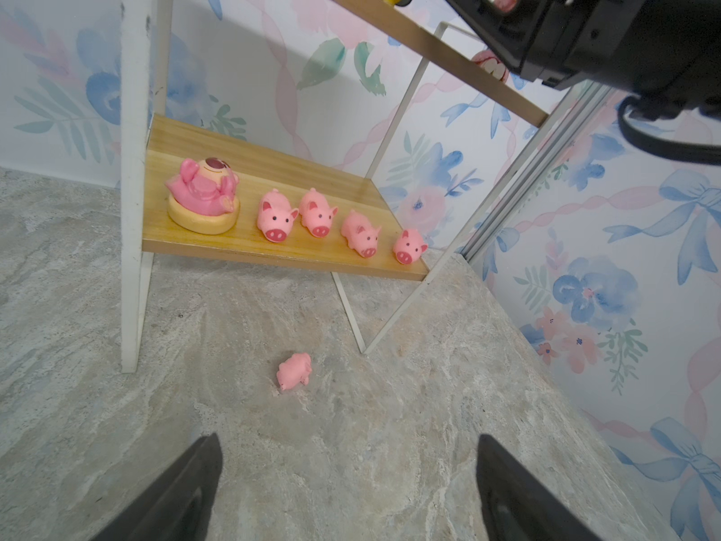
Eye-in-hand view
<question>Now determine: the surface at 218,471 or the surface at 621,449, which is farther from the camera?</question>
<answer>surface at 621,449</answer>
<question>How far from the surface at 621,449 is the surface at 613,136? Report lengths in millimeters. Just the number.</question>
<answer>596</answer>
<question>how far away is the surface at 652,480 from the camera in this shot
Report lengths in millimeters. Just the number.</question>
<answer>572</answer>
<question>What's the camera's distance to the surface at 80,429? Report lengths in millimeters. Just the number.</question>
<answer>240</answer>
<question>depth check: the surface at 204,69 vs the surface at 453,166, which is farther</question>
<answer>surface at 453,166</answer>
<question>Compute the depth of the surface at 613,136 in camera coordinates. Report lengths in millimeters. Just the number.</question>
<answer>669</answer>
<question>Give an estimate of the distance between the surface at 80,429 and the surface at 204,69. Report lengths in millimeters. Just the number.</question>
<answer>426</answer>
<question>What's the length of the vector from the surface at 218,471 to the surface at 453,166? Report lengths in millimeters. Just the number.</question>
<answer>723</answer>
